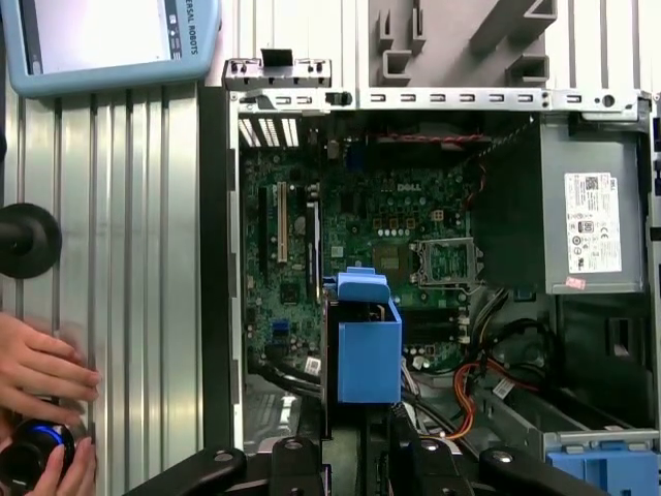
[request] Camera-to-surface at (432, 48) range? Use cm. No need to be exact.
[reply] approx. 47 centimetres
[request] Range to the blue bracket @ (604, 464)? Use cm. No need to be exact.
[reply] approx. 30 centimetres
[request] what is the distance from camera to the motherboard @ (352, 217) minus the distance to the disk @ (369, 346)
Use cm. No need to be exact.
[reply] approx. 32 centimetres
